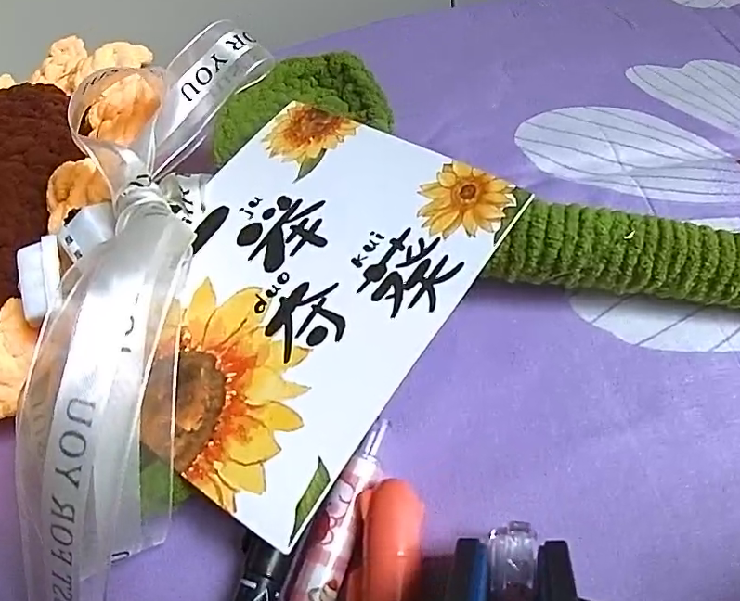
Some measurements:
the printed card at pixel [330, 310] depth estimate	14.1 cm
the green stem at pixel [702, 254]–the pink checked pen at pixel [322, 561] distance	12.5 cm
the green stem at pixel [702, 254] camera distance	13.5 cm
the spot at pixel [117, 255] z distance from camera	12.7 cm
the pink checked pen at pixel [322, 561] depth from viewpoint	12.0 cm
